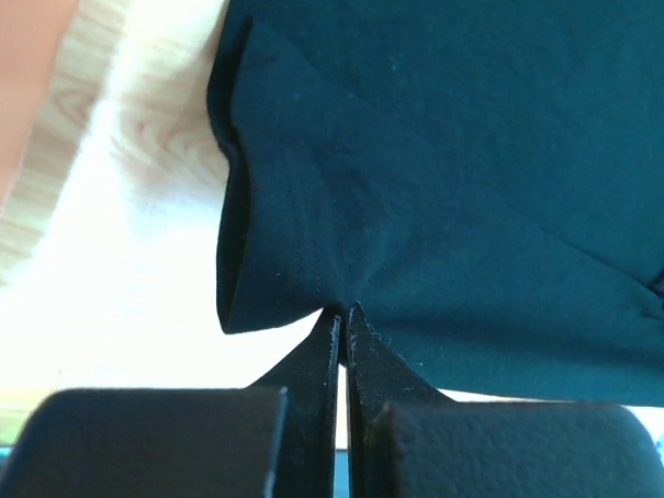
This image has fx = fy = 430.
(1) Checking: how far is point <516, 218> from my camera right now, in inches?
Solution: Looks like 10.9in.
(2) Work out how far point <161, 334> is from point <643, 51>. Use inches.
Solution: My estimate is 13.2in.
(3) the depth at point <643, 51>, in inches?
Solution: Looks like 10.3in.
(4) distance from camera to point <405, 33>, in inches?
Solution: It's about 8.5in away.
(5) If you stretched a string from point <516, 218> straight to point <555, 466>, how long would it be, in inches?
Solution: Best guess: 10.7in.
